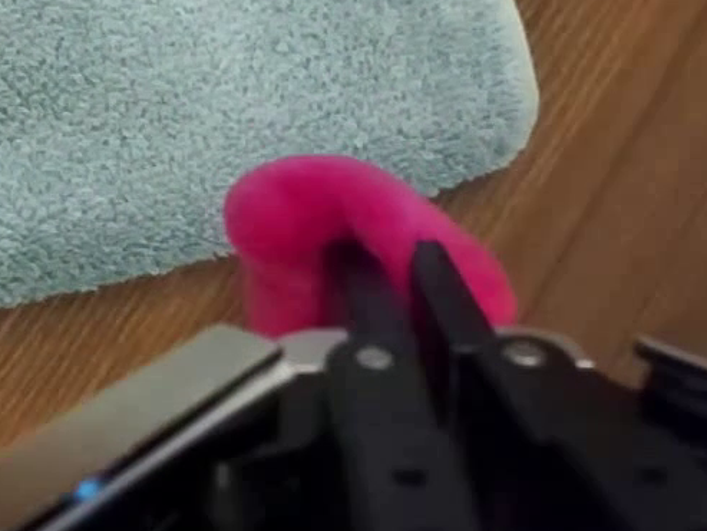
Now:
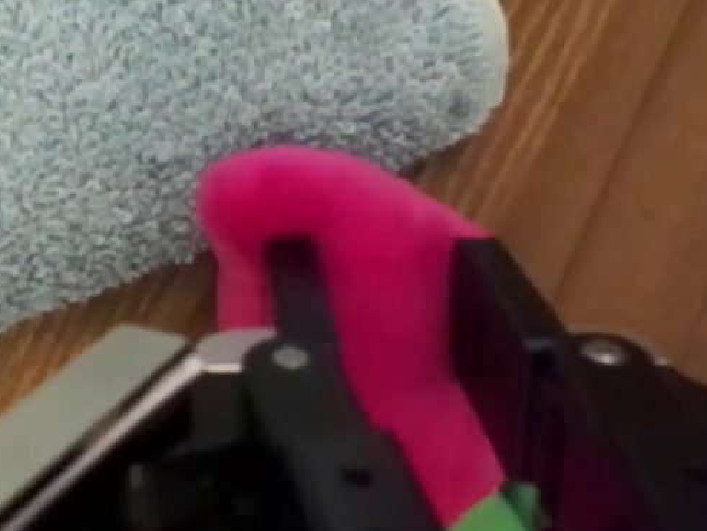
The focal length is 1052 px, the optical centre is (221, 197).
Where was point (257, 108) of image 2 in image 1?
[367, 135]
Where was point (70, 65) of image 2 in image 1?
[246, 94]
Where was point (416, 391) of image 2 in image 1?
hidden
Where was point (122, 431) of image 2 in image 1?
on the gripper
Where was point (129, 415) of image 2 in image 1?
on the gripper
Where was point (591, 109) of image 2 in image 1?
[583, 158]
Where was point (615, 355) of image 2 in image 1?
on the gripper
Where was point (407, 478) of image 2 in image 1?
on the gripper
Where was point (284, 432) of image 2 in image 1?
on the gripper
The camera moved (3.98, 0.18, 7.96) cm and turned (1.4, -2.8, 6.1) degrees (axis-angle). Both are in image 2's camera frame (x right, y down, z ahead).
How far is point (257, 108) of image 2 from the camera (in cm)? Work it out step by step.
Same point in image 1: (367, 135)
Lens distortion: small
Without the rotation = (367, 135) rotated by (-1.4, 2.8, -6.1) degrees = (413, 142)
Parallax in x = 413 - 257 = 156 px
Pixels from centre = 413 - 221 = 192 px
Depth = (focal length * move right - pixels from centre * move ahead) / parallax = (1052 * 3.98 - 192 * 7.96) / 156 = (4186.96 - 1528.32) / 156 = 2658.64 / 156 = 17.0 cm
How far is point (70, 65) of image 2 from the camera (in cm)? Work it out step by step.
Same point in image 1: (246, 94)
Lens distortion: small
Without the rotation = (246, 94) rotated by (-1.4, 2.8, -6.1) degrees = (288, 115)
Parallax in x = 288 - 70 = 218 px
Pixels from centre = 288 - 221 = 67 px
Depth = (focal length * move right - pixels from centre * move ahead) / parallax = (1052 * 3.98 - 67 * 7.96) / 218 = (4186.96 - 533.32) / 218 = 3653.64 / 218 = 16.8 cm
